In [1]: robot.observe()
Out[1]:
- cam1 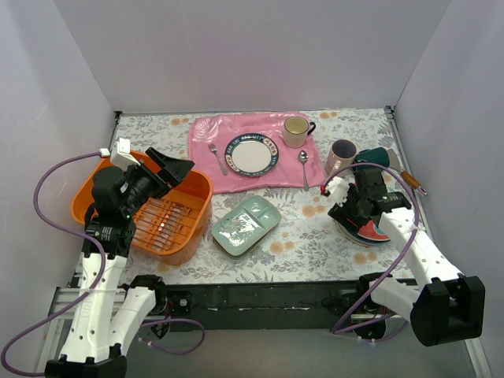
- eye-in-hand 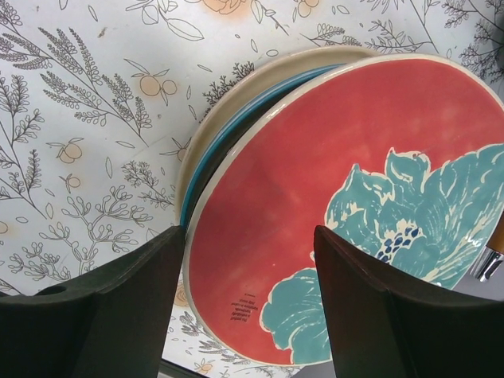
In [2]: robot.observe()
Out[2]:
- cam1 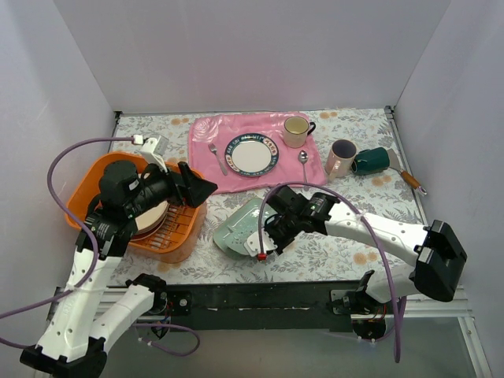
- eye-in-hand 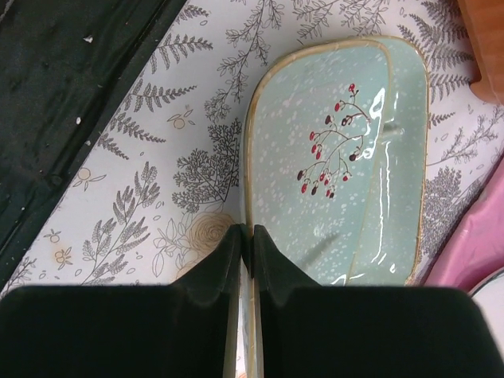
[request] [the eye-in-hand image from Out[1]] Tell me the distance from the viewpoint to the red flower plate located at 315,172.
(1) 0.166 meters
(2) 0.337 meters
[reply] (1) 0.166 meters
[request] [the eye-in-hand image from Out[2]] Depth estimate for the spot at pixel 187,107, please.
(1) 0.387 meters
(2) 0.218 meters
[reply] (2) 0.218 meters
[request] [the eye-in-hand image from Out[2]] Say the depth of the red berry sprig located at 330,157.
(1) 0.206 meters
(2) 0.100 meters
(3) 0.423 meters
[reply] (1) 0.206 meters
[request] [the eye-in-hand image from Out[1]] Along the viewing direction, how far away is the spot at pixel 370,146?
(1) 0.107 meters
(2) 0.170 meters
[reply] (2) 0.170 meters
